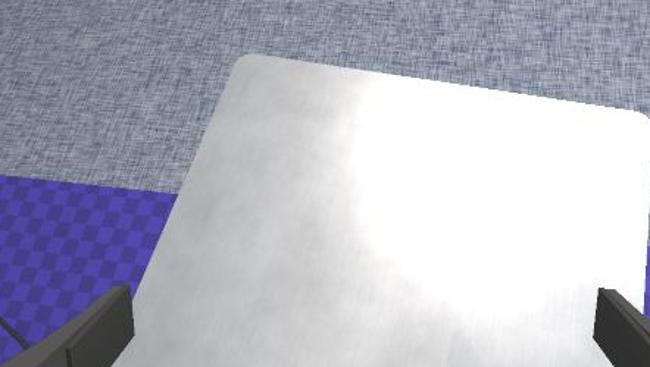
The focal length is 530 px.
In this image, which is closer: pixel column 9, row 272 or pixel column 547, row 225?
[A] pixel column 9, row 272
[B] pixel column 547, row 225
-> [B]
Tell me the distance from the viewpoint to pixel column 600, row 66.
[A] 51 in
[B] 25 in
[C] 104 in
[D] 210 in
-> [A]
Can you tell me which is farther away, pixel column 587, row 182 or pixel column 246, row 102?
[A] pixel column 587, row 182
[B] pixel column 246, row 102
-> [B]
Is pixel column 418, row 160 more than 9 in from where the picture was taken?
[A] Yes
[B] No
-> [A]
Where along the depth axis is pixel column 271, row 240, counting from the camera?
[A] 31 in
[B] 18 in
[C] 54 in
-> [B]
